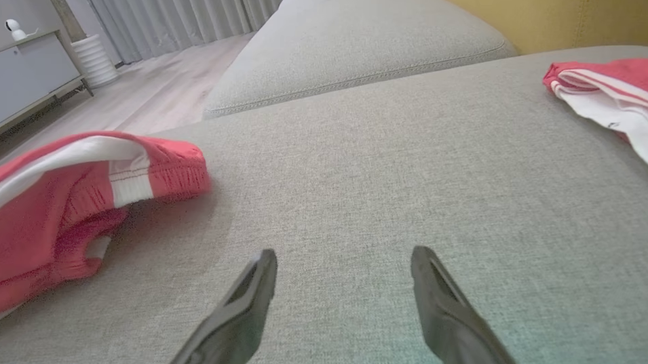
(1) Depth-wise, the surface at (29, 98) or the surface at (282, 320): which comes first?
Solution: The surface at (282, 320)
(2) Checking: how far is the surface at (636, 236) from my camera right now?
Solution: Approx. 0.137 m
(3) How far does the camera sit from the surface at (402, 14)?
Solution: Approx. 0.711 m
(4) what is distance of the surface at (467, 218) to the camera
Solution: Approx. 0.167 m
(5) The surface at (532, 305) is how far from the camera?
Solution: Approx. 0.123 m
